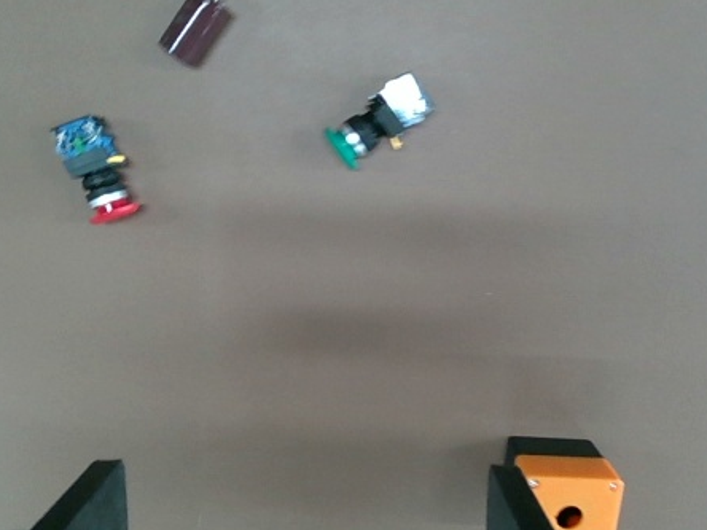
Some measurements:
The point at [10, 78] sits 472 millimetres from the camera.
The distance from the camera to the point at [582, 274] is 509 millimetres.
Of the point at [182, 37] and the point at [476, 414], the shallower in depth is the point at [182, 37].
As far as I can tell, the point at [16, 277] is 510 millimetres from the camera.
Measured from the camera, the point at [238, 303] is 515 millimetres away.
The point at [10, 78] and the point at [182, 37] are 147 millimetres apart.
Taking depth into account, the point at [328, 209] and the point at [476, 414] are 221 millimetres apart.
